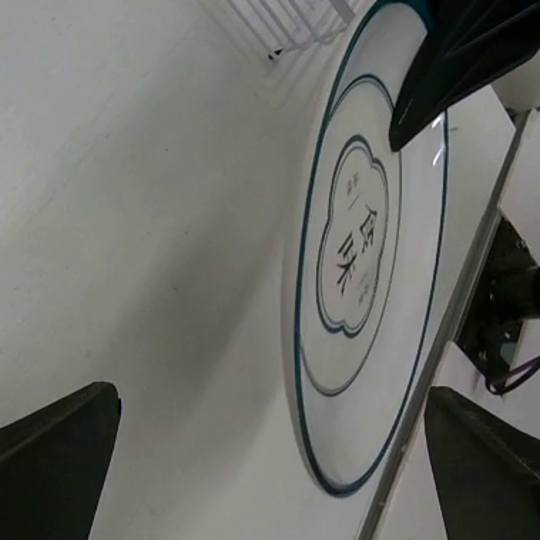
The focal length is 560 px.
With respect to the gripper tips, the lateral displacement of the plate seen at <365, 257> is 3.6 cm right.
The camera depth at the plate seen at <365, 257> is 22.6 cm.
